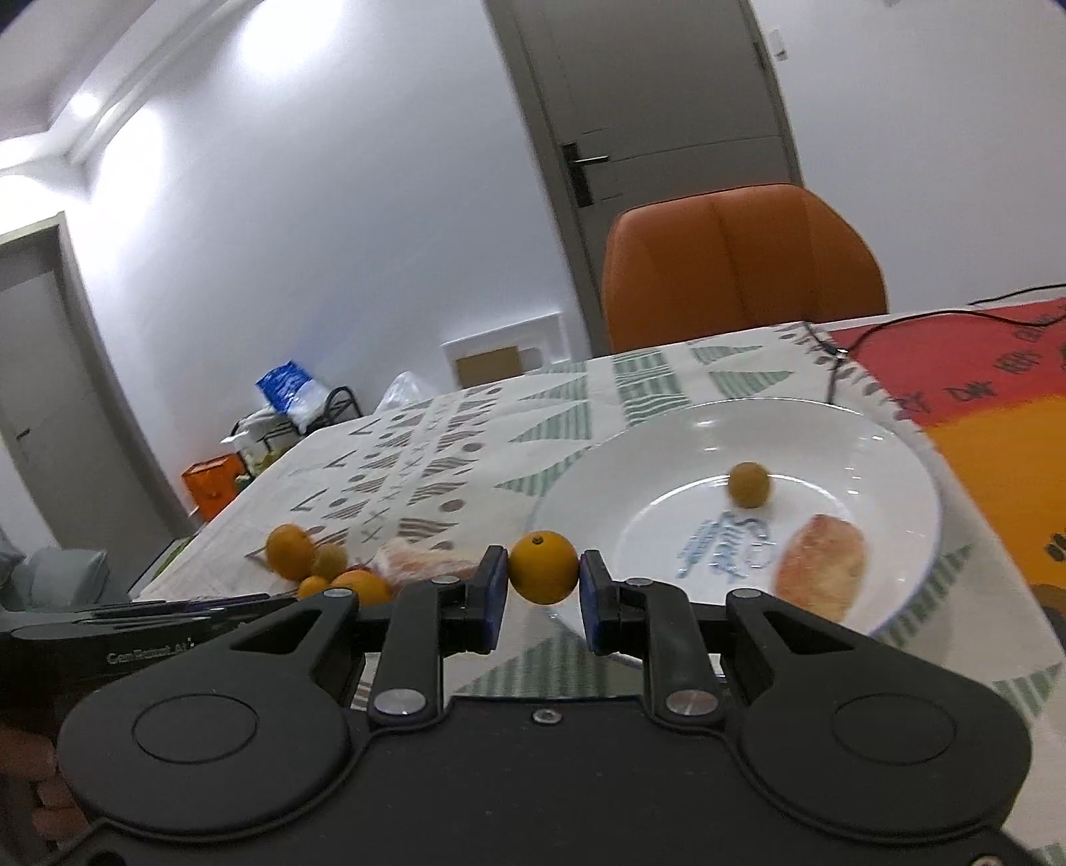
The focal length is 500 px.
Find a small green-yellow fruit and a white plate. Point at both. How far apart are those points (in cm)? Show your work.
Small green-yellow fruit: pixel (748, 485), depth ~ 25.0 cm
White plate: pixel (887, 453), depth ~ 21.3 cm
Offset across the image ~ 7.0 cm
Depth offset = 25.0 - 21.3 = 3.7 cm
Straight-line distance = sqrt(offset across the image**2 + depth offset**2) = sqrt(7.0**2 + 3.7**2) = 7.9 cm
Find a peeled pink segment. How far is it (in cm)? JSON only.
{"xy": [823, 567], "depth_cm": 18.3}
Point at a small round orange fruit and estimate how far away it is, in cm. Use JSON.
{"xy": [543, 567], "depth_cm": 13.0}
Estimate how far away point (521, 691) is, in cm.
19.8
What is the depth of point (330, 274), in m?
1.727
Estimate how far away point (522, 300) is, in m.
1.701
